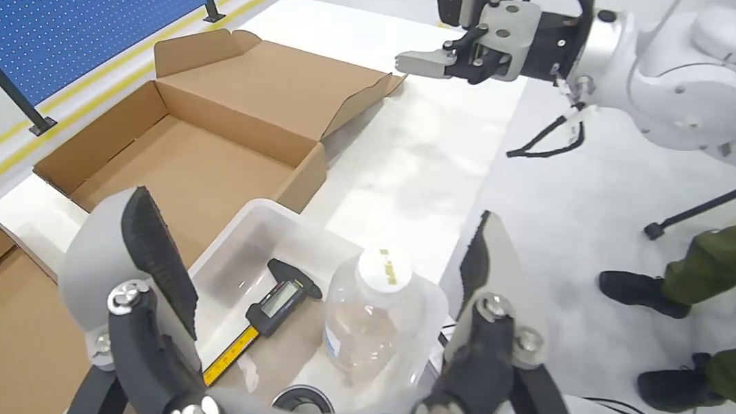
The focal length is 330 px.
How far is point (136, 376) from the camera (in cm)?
6.9
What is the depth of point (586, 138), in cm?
145.8
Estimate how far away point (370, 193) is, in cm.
43.6
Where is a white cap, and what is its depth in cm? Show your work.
Location: (384, 272)
Opposite edges: (373, 304), (391, 249)
Size in pixels = √((391 − 373)² + (304 − 249)²) = 58 px
True size ≈ 3.1 cm
Distance from the camera = focal length × true size / size in pixels = 330 × 3.1 / 58 = 17.6 cm
